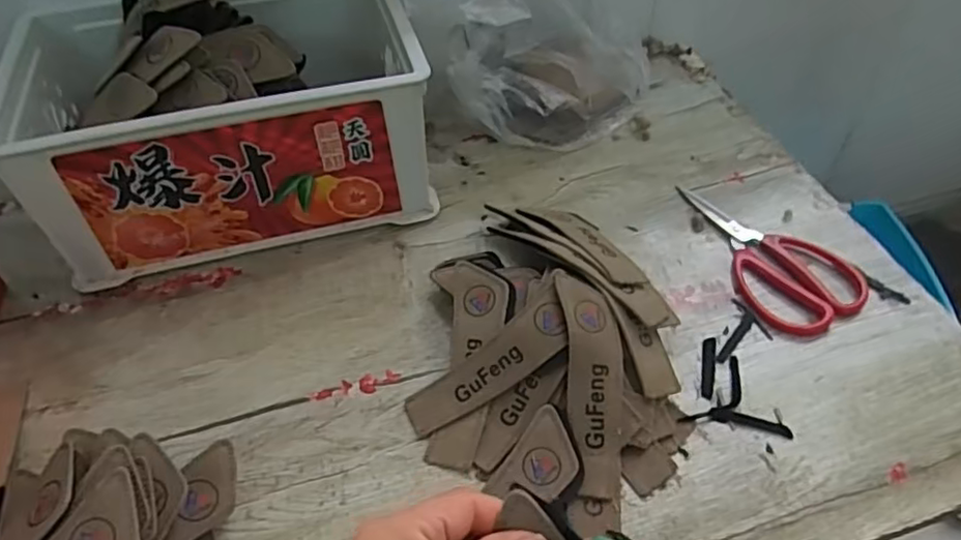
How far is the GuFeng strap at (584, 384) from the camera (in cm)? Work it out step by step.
Endpoints: (584, 282), (606, 500)
Physical size ≈ 15.5 cm
Size in pixels = sqrt((606 - 584)^2 + (500 - 282)^2) = 219 px
Focal length ≈ 660 px
Distance = focal length * physical size / size in pixels = 660 * 15.5 / 219 = 46.7 cm
